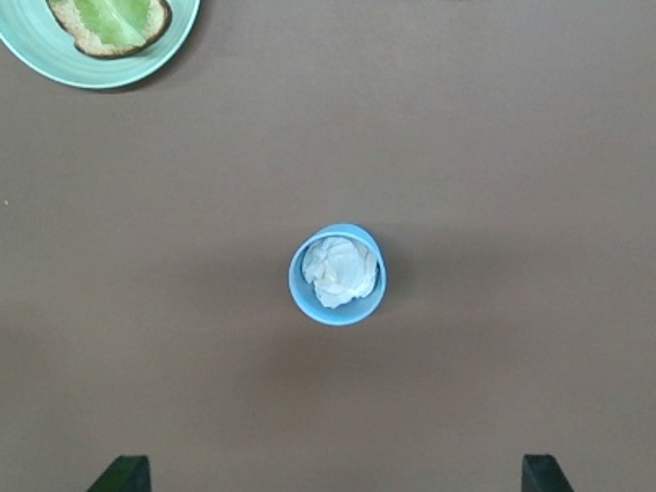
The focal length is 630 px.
camera range to the spot at (228, 322) = 0.640 metres
estimated depth of the spot at (195, 207) = 0.618 metres
the spot at (572, 17) range from camera = 0.549 metres
the spot at (215, 267) depth estimate = 0.629 metres
